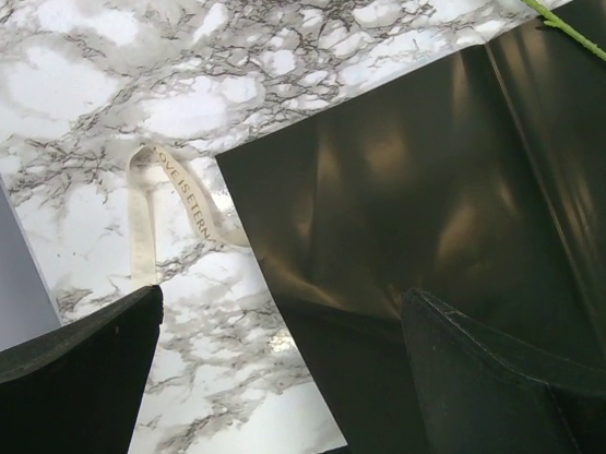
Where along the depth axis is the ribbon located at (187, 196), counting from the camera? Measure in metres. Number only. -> 0.395
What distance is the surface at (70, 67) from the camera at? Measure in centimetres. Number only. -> 39.7
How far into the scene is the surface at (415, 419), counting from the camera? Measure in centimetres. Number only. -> 38.1
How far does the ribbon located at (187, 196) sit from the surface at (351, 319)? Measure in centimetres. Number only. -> 18.5
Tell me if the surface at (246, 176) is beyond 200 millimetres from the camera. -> Yes
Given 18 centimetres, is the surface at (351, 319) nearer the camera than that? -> No
